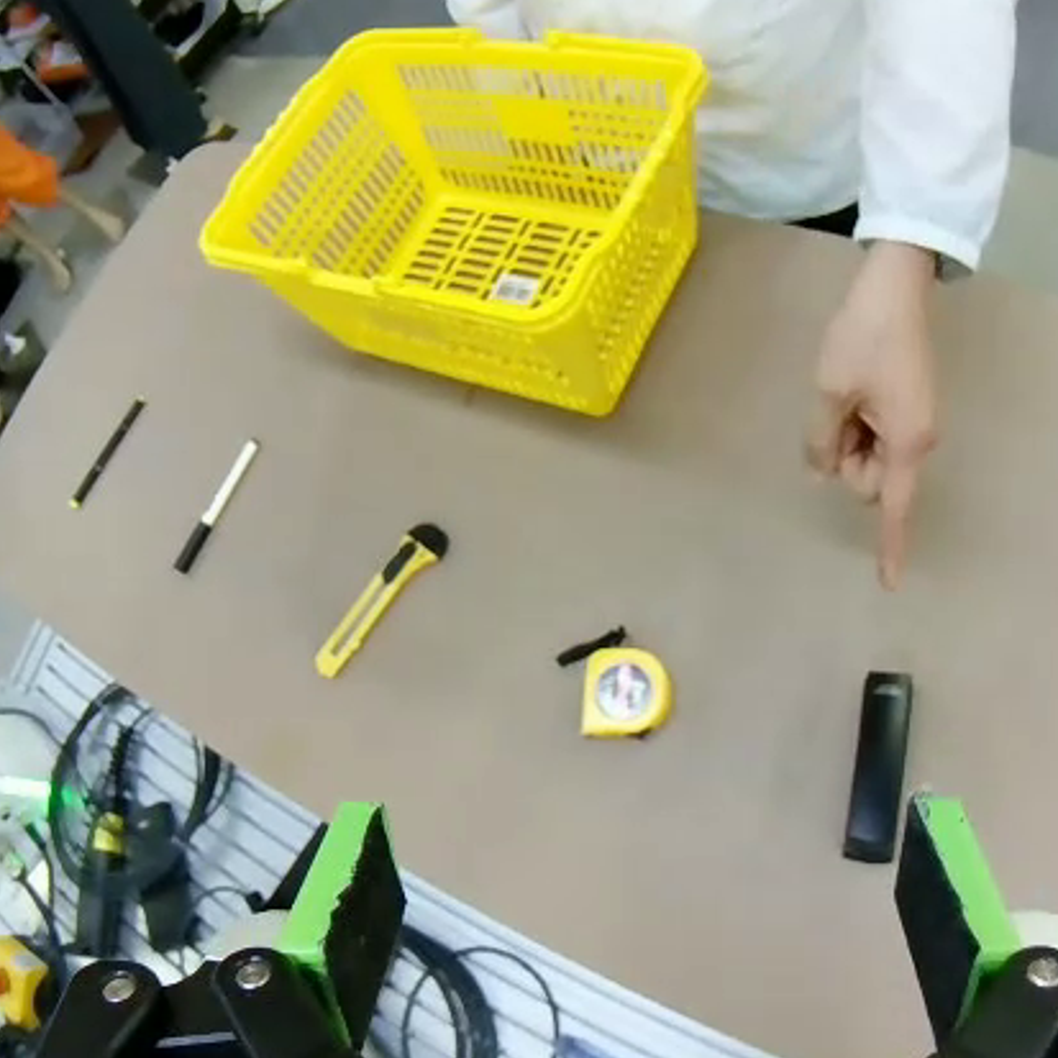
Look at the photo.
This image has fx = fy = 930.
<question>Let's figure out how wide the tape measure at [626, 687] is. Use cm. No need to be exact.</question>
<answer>6 centimeters</answer>
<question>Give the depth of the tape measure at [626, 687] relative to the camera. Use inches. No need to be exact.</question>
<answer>24 inches</answer>
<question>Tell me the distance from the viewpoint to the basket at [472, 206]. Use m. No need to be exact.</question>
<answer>0.84 meters</answer>
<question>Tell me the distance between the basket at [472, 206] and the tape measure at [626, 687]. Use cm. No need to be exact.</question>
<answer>49 centimeters</answer>
